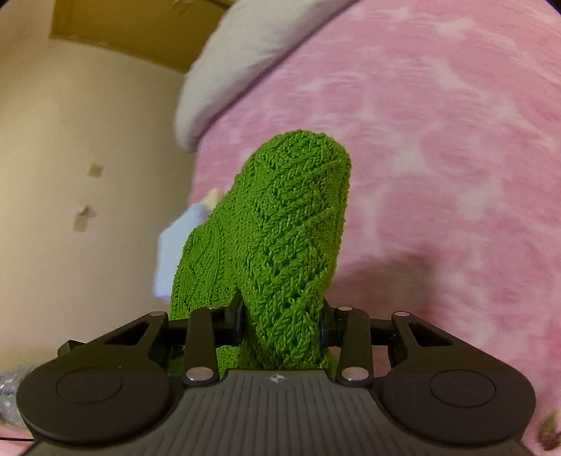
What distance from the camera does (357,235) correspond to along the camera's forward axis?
0.37 metres

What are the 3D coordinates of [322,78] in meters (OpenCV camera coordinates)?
(0.097, -0.356, 0.500)

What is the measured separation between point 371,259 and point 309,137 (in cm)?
24.5

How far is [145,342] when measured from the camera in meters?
0.07

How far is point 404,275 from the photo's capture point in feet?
0.97

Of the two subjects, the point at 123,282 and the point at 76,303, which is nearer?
the point at 76,303

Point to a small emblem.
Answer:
(276,378)

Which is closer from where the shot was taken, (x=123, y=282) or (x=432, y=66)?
(x=432, y=66)

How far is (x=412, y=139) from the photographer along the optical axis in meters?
0.32

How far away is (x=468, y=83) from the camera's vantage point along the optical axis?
24.5cm

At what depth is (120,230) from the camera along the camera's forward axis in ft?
4.80

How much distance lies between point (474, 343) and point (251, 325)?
0.25 meters

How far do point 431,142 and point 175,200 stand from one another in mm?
1747

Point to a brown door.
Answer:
[133,27]

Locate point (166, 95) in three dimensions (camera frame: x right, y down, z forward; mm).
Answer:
(-965, -1227, 1857)

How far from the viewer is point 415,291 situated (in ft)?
0.91

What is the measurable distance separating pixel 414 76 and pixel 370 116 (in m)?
0.11

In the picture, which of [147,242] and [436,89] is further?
[147,242]
